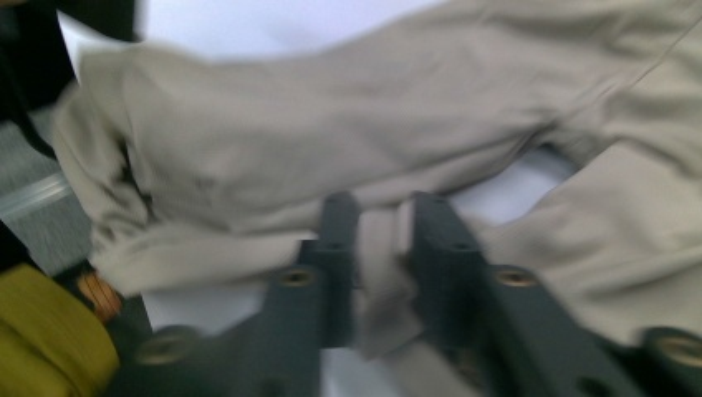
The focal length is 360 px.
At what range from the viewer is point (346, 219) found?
3.64 inches

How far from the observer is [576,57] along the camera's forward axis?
25.2cm

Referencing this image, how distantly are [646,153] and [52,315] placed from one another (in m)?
0.372

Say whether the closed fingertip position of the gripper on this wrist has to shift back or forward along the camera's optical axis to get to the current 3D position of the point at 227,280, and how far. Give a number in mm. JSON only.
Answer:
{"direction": "forward", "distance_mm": 47}

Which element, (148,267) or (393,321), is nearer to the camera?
(393,321)

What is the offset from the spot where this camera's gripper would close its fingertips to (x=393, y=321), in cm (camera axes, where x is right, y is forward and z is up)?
(0.7, 1.9, -3.9)

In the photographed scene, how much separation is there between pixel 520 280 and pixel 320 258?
0.040 meters

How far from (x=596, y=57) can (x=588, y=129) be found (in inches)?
3.27

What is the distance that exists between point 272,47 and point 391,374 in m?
0.247

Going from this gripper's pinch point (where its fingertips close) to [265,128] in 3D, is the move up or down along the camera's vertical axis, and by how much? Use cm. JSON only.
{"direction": "up", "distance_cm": 4.4}

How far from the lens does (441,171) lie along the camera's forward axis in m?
0.194

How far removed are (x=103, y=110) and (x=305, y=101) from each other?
11.0 cm

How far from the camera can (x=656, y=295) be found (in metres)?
0.143

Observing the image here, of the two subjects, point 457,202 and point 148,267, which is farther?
point 457,202

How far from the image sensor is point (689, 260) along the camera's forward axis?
148 millimetres

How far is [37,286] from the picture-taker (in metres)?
0.248

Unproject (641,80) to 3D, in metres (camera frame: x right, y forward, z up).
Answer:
(0.187, 0.229, 0.076)

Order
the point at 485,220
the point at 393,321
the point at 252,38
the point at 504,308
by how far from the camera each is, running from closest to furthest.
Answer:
the point at 504,308 < the point at 393,321 < the point at 485,220 < the point at 252,38

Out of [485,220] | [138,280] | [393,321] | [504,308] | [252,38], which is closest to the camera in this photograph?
[504,308]

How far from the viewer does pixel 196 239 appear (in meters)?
0.171

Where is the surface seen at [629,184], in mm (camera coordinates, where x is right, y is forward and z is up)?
(141, 180, 7)

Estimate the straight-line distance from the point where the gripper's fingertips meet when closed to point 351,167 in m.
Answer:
0.084

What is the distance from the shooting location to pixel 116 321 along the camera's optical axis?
0.789 ft

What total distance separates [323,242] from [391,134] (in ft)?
0.444

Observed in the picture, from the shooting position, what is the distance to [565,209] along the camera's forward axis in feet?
0.576

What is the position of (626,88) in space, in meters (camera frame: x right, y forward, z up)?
(0.172, 0.222, 0.068)

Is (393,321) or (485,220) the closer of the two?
(393,321)
